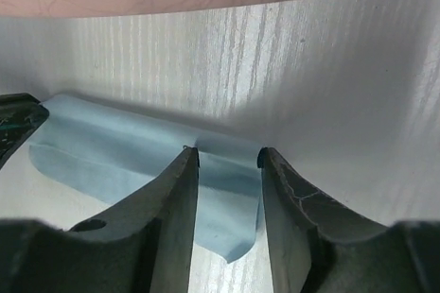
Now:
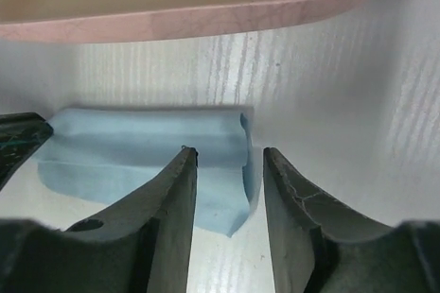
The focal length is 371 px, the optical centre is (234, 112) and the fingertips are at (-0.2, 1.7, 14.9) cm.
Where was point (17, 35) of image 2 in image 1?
out of view
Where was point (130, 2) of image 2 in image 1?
out of view
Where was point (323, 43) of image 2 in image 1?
[358, 15]
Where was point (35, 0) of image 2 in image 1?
out of view
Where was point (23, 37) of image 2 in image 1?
out of view
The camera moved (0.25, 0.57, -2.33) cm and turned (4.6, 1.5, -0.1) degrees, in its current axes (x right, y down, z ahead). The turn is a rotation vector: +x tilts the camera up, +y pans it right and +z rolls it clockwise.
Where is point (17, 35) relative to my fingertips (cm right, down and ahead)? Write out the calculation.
Same point in image 1: out of view, so can't triangulate
Depth by eye ≈ 13.9 cm
Right of the camera = (x - centre x) * depth / focal length = (17 - 234) * 13.9 / 371 = -8.1 cm
Down from the camera = (y - centre y) * depth / focal length = (35 - 112) * 13.9 / 371 = -2.9 cm
Offset = (right, down, depth) - fingertips = (-8.1, -2.9, 13.9) - (-0.2, 1.7, 14.9) = (-7.9, -4.6, -1.0) cm
Between the fingers? no
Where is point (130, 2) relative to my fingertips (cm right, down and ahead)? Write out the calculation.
Same point in image 1: out of view, so can't triangulate
Depth by eye ≈ 15.3 cm
Right of the camera = (x - centre x) * depth / focal length = (130 - 234) * 15.3 / 371 = -4.3 cm
Down from the camera = (y - centre y) * depth / focal length = (2 - 112) * 15.3 / 371 = -4.5 cm
Offset = (right, down, depth) - fingertips = (-4.3, -4.5, 15.3) - (-0.2, 1.7, 14.9) = (-4.1, -6.2, 0.4) cm
Between the fingers? no
